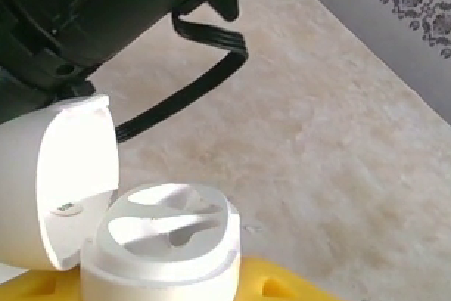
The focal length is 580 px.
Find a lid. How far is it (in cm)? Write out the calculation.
Position in the image: (42, 174)
Opposite edges: (29, 114), (56, 268)
Size in pixels = √((56 - 29)² + (268 - 114)²) = 156 px
Actual size ≈ 2.1 cm
Depth = focal length · actual size / size in pixels = 580 · 2.1 / 156 = 7.8 cm
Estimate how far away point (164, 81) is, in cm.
52.1
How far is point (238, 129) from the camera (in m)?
0.520
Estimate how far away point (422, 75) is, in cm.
82.9
